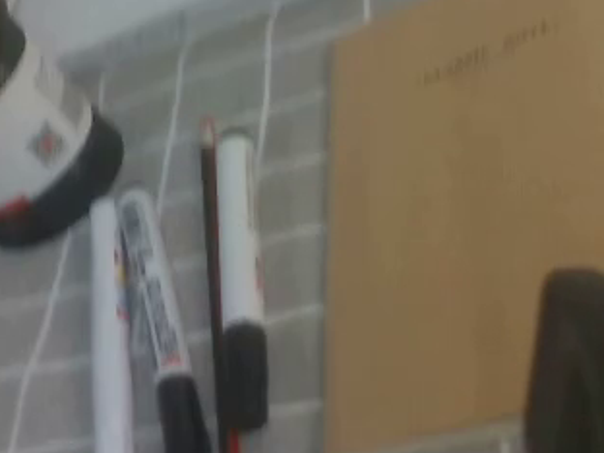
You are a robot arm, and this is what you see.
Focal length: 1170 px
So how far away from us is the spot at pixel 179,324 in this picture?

0.434 m

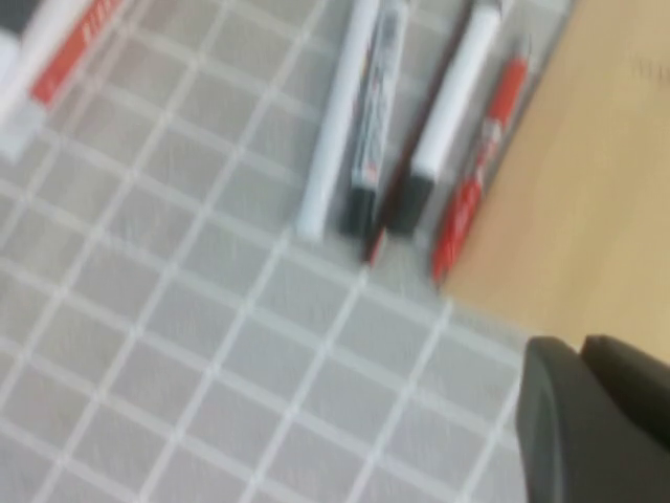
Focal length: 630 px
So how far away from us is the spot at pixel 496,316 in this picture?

0.324 m

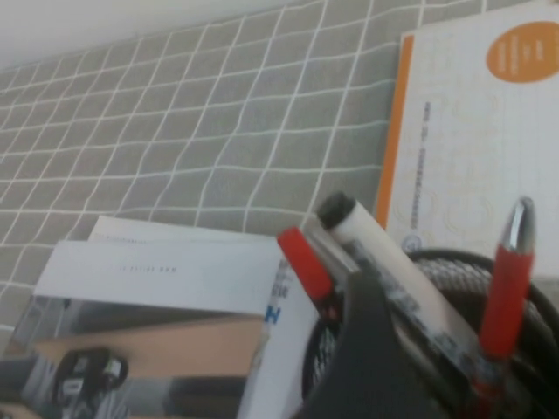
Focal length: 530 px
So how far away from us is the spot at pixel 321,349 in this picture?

0.210 m

